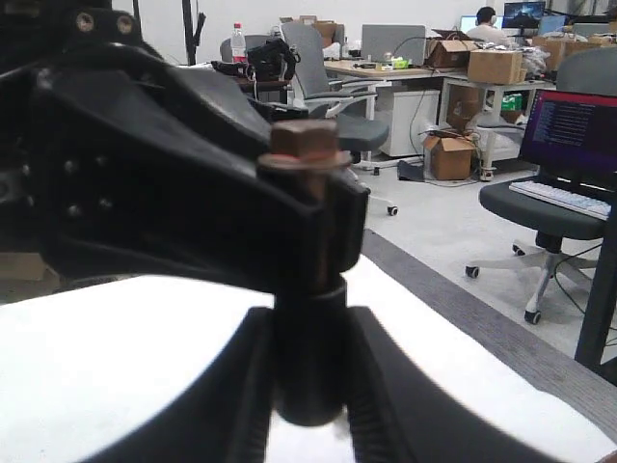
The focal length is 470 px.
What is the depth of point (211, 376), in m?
0.08
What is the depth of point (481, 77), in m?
3.18
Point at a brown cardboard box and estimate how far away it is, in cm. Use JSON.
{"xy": [492, 67], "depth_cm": 311.2}
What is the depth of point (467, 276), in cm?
211.7
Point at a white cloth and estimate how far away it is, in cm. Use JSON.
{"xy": [485, 33], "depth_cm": 368.1}
